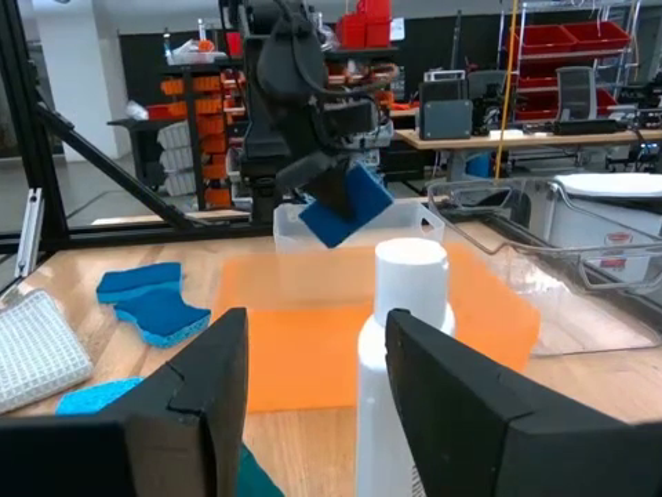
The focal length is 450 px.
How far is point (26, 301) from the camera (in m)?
0.495
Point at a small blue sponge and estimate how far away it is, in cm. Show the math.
Position in the image: (328, 227)
Edge pixels: (316, 234), (378, 180)
Span in pixels = √((378 − 316)² + (234 − 180)²) = 82 px
Physical span ≈ 8.9 cm
Depth = focal length × physical span / span in pixels = 450 × 8.9 / 82 = 48.8 cm
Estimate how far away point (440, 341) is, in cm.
8.6
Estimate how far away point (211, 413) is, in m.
0.065
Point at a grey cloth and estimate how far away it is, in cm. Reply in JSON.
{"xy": [25, 361], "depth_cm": 39.6}
